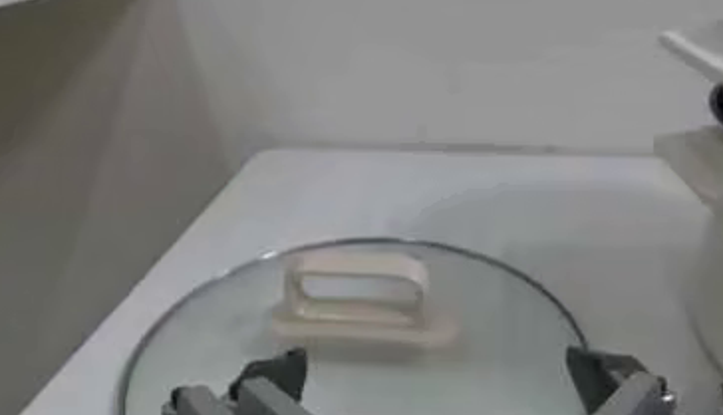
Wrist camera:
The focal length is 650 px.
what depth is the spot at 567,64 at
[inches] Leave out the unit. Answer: 25.8
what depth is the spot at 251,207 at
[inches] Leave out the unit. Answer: 24.2
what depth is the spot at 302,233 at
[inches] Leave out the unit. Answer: 22.2
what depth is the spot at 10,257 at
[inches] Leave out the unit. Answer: 35.1
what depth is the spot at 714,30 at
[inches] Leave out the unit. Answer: 12.4
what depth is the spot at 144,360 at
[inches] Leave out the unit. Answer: 16.6
